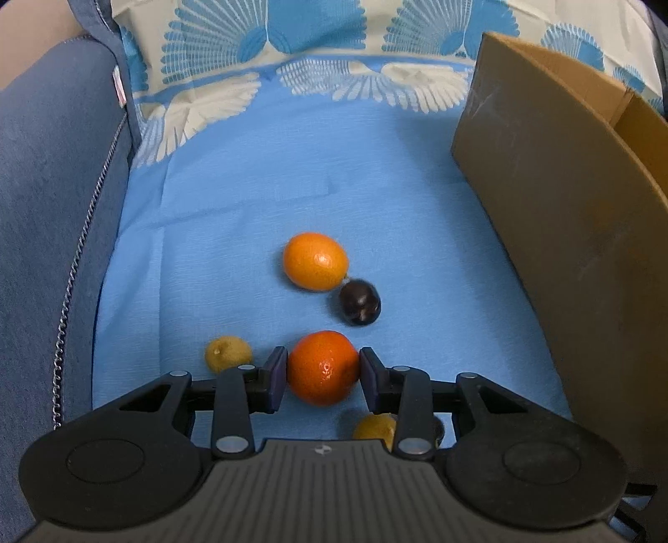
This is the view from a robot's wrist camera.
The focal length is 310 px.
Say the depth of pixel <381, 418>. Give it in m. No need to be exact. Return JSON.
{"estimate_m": 0.14}
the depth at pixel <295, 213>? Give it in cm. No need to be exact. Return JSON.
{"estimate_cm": 23}
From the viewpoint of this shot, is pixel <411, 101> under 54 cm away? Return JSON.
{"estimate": true}
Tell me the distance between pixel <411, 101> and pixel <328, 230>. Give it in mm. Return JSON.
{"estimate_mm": 211}
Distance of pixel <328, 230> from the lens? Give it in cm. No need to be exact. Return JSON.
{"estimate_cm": 23}
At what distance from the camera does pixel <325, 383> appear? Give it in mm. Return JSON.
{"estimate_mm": 132}
